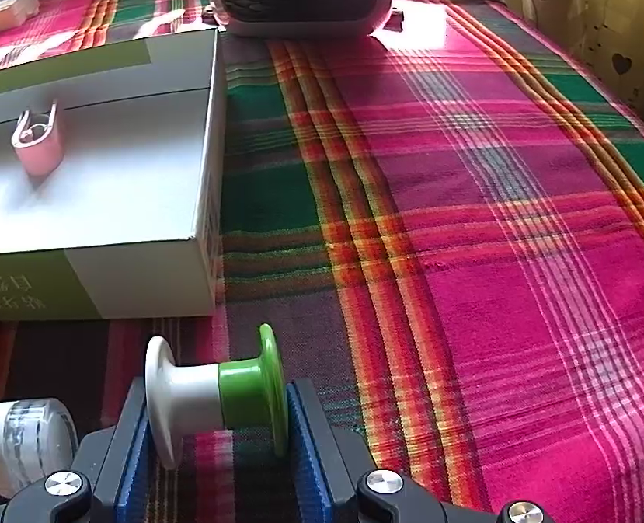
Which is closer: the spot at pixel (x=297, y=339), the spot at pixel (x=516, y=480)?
Pretty sure it's the spot at pixel (x=516, y=480).
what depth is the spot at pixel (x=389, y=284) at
160 millimetres or so.
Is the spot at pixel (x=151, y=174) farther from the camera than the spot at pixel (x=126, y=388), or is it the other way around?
The spot at pixel (x=151, y=174) is farther.
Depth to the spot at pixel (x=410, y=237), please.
Somewhere near 174 millimetres.
